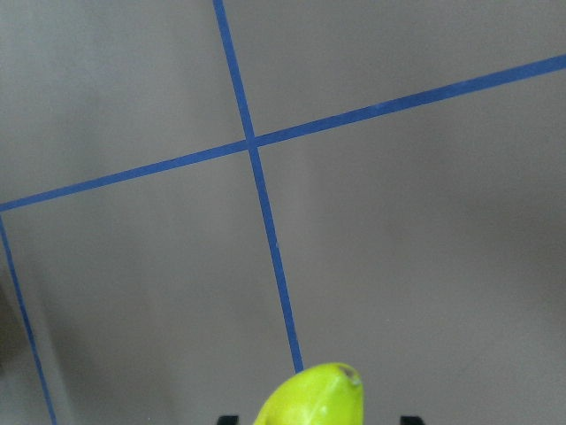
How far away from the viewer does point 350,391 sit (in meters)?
0.14

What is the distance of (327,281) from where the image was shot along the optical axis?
39.1cm

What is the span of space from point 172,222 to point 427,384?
0.30 metres

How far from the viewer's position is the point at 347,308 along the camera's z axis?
0.39 m

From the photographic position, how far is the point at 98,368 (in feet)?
1.73

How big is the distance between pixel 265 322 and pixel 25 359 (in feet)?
1.31

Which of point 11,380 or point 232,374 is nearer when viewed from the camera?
point 232,374

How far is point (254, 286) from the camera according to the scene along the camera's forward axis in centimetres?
42.2

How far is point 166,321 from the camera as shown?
473 mm

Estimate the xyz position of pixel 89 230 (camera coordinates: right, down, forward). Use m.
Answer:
(-0.235, 0.024, 0.497)

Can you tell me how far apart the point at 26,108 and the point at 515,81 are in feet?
1.75

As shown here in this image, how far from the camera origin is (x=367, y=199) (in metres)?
0.36

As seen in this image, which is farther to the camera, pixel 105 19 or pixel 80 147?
pixel 80 147

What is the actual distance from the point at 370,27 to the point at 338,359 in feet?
1.00

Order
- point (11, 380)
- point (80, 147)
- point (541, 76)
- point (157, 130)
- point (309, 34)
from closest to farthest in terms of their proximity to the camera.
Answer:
point (541, 76)
point (309, 34)
point (157, 130)
point (80, 147)
point (11, 380)

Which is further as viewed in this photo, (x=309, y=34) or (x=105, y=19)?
(x=105, y=19)

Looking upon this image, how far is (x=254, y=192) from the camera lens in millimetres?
406

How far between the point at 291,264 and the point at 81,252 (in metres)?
0.28

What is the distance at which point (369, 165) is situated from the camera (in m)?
0.36

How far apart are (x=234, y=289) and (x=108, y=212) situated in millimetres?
182

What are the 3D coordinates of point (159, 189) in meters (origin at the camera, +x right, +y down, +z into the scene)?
(-0.136, -0.023, 0.448)

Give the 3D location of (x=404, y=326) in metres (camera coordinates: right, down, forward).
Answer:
(0.110, 0.104, 0.370)

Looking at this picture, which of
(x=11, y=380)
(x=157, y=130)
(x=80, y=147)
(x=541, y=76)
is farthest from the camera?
(x=11, y=380)
